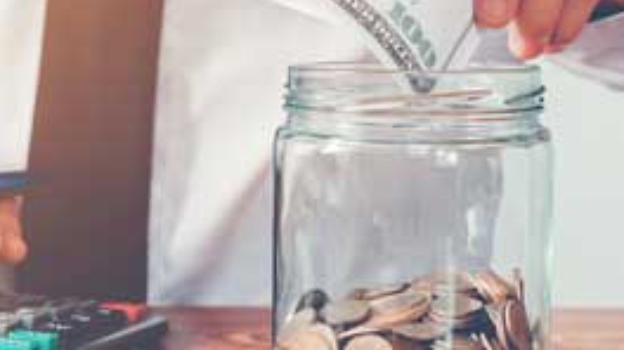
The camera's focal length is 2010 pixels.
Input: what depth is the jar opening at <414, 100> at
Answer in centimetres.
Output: 66.9
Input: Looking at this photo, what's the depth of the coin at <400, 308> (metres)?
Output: 0.655
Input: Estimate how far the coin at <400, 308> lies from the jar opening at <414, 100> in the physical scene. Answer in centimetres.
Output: 7.0
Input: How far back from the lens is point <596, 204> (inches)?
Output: 35.9
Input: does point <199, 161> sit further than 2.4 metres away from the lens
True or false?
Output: false
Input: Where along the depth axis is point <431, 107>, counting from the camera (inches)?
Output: 26.4
